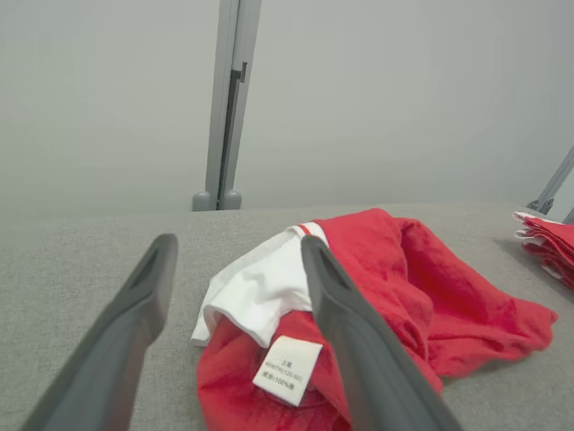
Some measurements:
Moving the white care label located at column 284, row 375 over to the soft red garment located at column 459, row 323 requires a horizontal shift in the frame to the right.
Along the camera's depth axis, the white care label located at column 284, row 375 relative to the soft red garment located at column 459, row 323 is closer.
